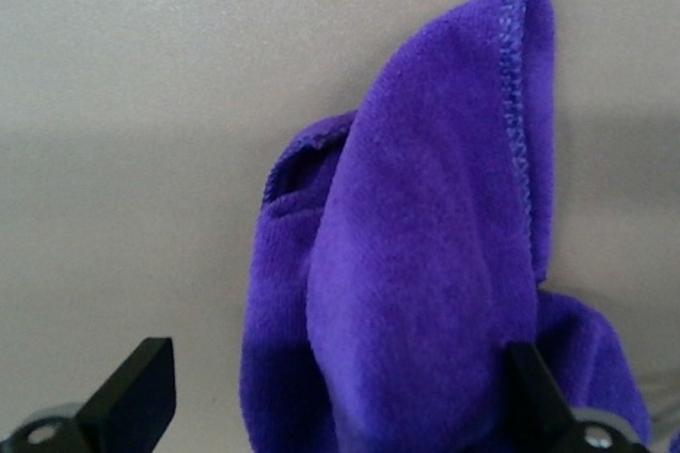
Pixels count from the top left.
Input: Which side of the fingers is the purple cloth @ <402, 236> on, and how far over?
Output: Measured sideways from the fingers, the position of the purple cloth @ <402, 236> is 0.6 inches right.
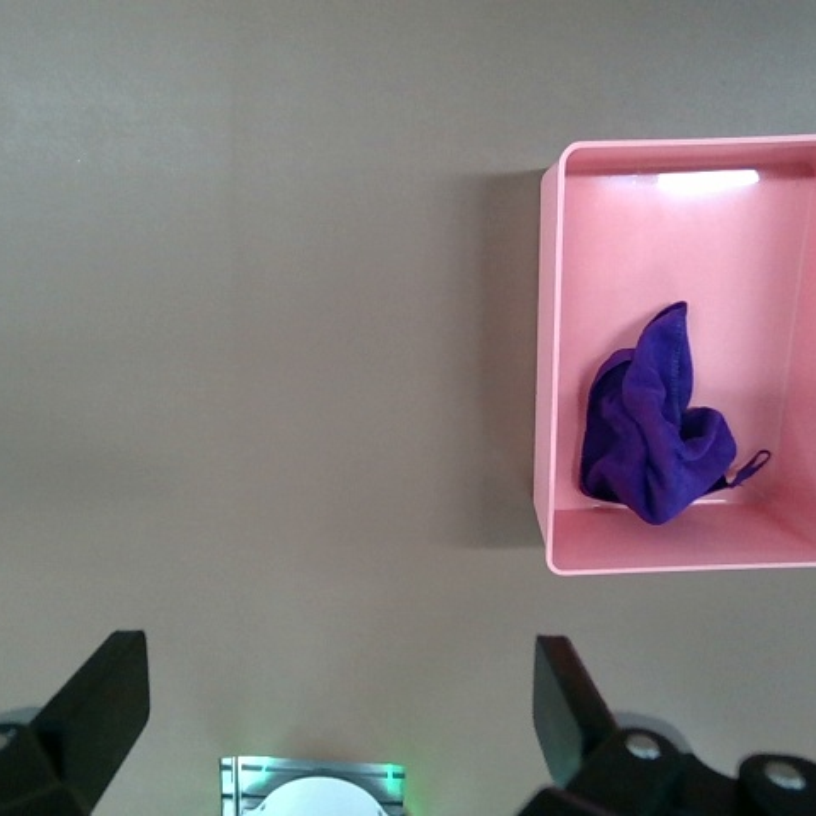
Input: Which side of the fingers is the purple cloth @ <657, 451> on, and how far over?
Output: Measured sideways from the fingers, the position of the purple cloth @ <657, 451> is 8.7 inches right.
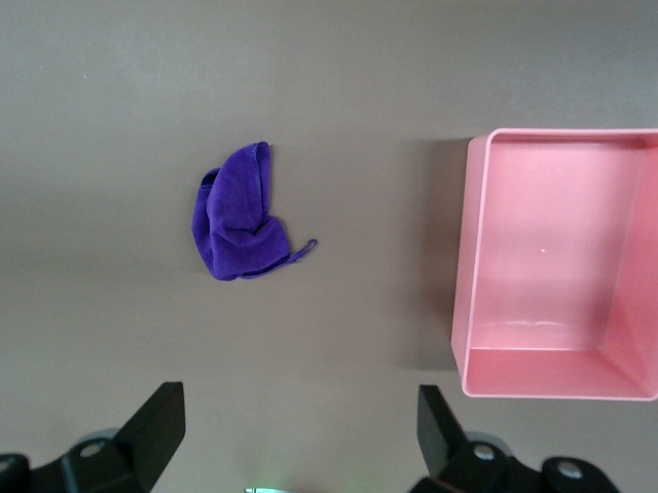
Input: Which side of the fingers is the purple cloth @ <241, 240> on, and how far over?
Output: Measured sideways from the fingers, the position of the purple cloth @ <241, 240> is 3.8 inches left.
